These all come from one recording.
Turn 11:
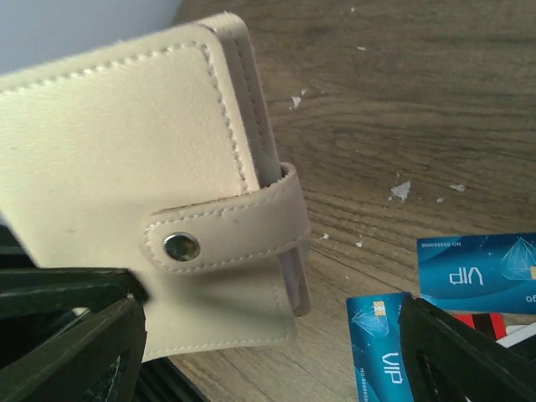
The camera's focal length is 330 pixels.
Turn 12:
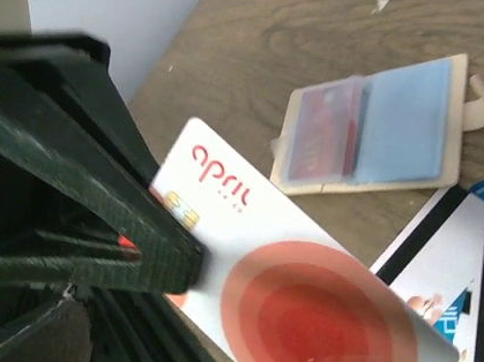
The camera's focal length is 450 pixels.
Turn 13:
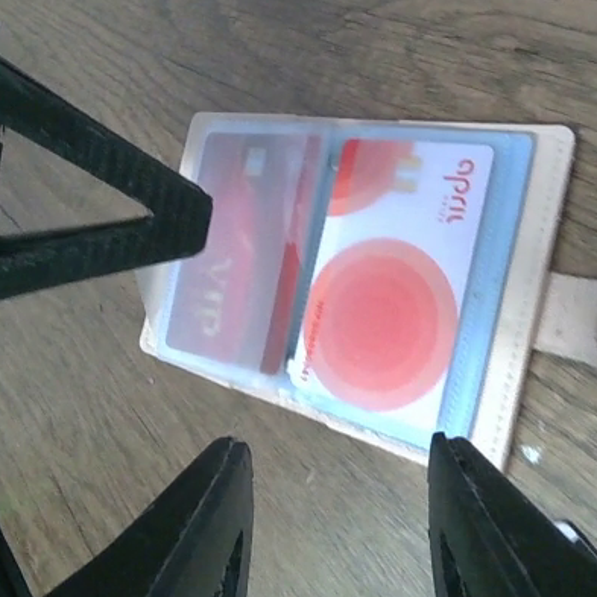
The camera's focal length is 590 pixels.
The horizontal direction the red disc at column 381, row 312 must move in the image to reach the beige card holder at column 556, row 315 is right.
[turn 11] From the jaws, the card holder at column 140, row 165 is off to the left as seen in the photo.
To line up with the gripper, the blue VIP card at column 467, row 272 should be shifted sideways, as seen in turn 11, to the left.
